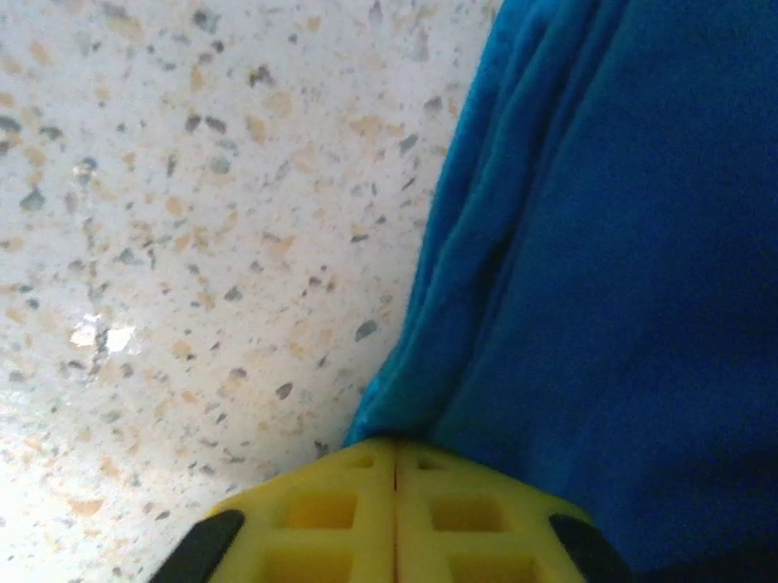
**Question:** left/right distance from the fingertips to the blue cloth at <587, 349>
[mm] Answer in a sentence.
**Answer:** The off-center distance of the blue cloth at <587, 349> from the gripper centerline is 35 mm to the right.

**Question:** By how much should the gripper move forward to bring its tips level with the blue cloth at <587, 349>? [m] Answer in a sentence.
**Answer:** The blue cloth at <587, 349> lies ahead of the gripper tips, along the gripper axis, by 0.005 m.

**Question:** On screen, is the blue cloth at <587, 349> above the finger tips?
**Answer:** Yes.

